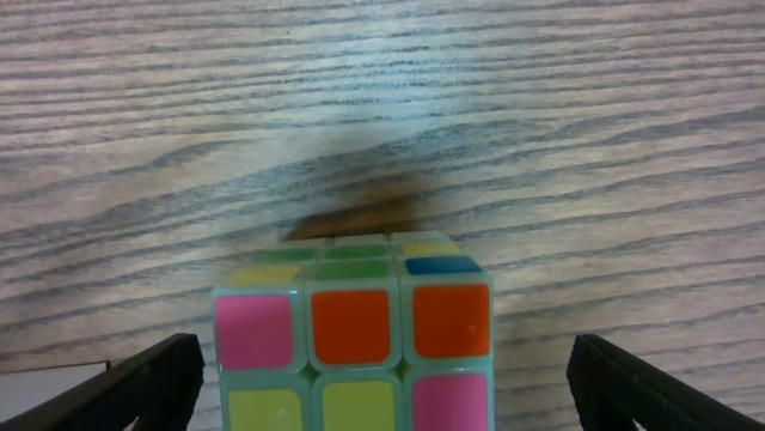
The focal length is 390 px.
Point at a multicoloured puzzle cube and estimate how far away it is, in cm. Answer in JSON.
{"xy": [354, 322], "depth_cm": 7.5}
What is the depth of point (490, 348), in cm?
7.6
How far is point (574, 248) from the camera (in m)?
0.130
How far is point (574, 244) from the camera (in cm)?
13.0
